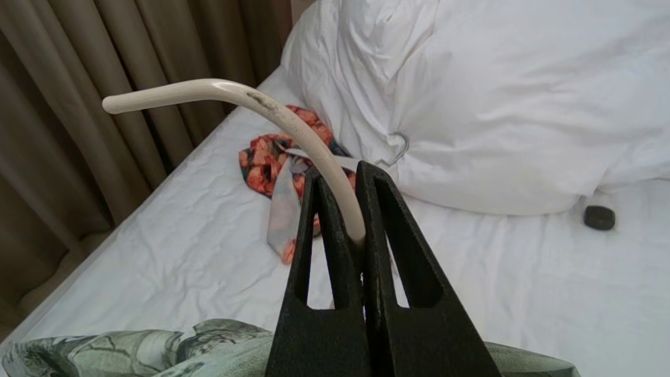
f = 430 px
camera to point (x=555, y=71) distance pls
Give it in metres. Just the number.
0.867
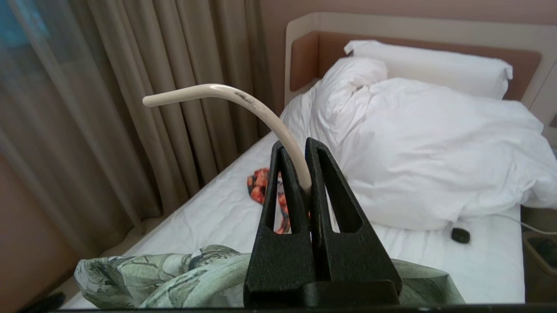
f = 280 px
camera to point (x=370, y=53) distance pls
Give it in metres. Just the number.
1.441
